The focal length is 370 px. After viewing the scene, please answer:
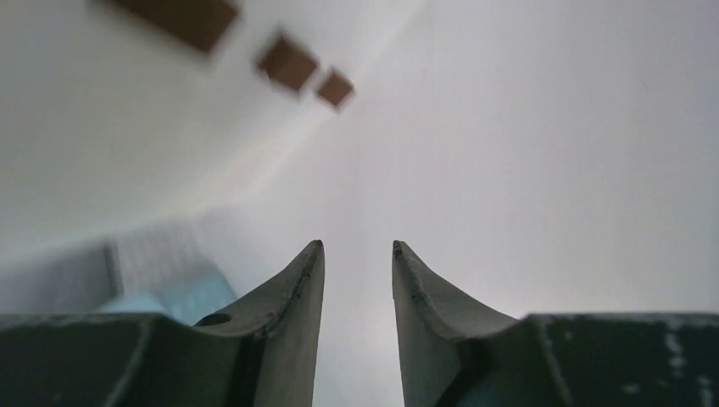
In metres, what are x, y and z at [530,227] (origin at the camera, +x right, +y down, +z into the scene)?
(0.126, 0.017, 0.271)

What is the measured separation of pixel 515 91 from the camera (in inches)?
10.16

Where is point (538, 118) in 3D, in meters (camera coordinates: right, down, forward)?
(0.126, -0.061, 0.258)

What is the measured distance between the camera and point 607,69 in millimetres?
244

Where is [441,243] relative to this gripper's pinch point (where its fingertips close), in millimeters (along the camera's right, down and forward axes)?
(64, 13, 138)

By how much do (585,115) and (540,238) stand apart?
9.2 cm

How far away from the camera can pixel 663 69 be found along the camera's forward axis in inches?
9.37

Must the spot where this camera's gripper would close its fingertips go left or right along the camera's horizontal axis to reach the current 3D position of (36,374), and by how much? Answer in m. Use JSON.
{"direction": "left", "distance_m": 0.027}

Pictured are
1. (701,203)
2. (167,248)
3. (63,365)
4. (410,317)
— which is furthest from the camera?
(167,248)

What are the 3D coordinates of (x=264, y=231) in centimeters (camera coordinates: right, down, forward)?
(-8.4, 2.4, 31.6)

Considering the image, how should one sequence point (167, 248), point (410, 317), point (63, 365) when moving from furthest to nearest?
point (167, 248) → point (410, 317) → point (63, 365)

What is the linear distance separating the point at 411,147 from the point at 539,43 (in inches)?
4.44

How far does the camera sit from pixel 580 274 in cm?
26.9

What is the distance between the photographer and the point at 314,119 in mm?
277

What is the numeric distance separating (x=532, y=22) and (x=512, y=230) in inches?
5.79

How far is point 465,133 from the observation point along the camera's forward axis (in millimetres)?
270

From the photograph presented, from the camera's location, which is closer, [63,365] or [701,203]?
[63,365]

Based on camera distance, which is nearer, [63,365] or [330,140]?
[63,365]

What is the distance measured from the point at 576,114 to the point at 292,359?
258mm

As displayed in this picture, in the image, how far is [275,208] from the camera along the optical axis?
31.1 cm

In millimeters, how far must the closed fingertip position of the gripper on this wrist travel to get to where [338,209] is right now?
151

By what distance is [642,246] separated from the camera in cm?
25.8

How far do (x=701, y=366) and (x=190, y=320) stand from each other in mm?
296

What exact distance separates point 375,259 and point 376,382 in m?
0.113

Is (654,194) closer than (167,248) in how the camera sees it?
Yes

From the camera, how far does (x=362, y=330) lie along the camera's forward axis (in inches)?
12.31

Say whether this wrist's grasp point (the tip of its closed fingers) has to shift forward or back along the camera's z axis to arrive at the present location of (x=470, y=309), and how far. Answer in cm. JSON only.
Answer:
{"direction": "back", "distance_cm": 7.1}
